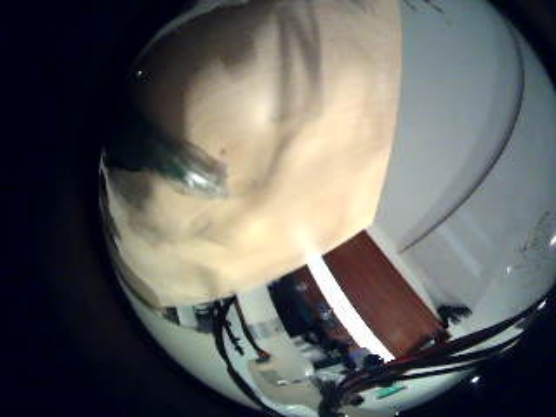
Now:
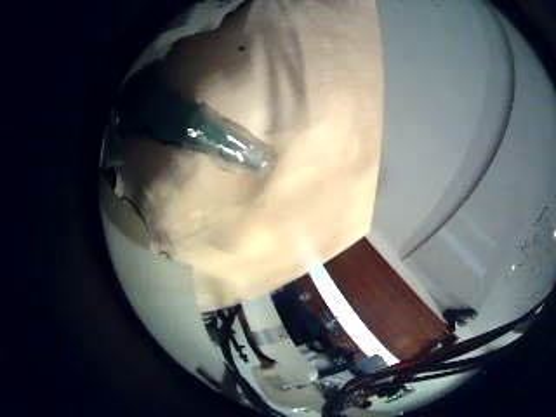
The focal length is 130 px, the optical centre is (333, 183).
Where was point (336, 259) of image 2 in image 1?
[335, 251]
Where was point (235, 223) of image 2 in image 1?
[230, 212]
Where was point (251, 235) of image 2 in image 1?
[247, 226]
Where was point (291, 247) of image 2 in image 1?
[290, 239]
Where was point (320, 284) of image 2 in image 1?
[318, 275]
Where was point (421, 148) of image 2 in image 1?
[425, 143]
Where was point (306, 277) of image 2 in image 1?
[304, 268]
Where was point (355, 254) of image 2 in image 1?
[354, 247]
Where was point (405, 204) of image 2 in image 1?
[406, 199]
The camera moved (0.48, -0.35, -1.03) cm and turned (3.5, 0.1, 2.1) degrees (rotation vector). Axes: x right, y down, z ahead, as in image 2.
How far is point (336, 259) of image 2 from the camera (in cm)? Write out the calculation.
Same point in image 1: (335, 251)
Lens distortion: too large to triangulate
Depth ≈ 142.5 cm
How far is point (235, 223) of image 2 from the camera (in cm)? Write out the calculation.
Same point in image 1: (230, 212)
Lens distortion: too large to triangulate
Depth ≈ 8.5 cm
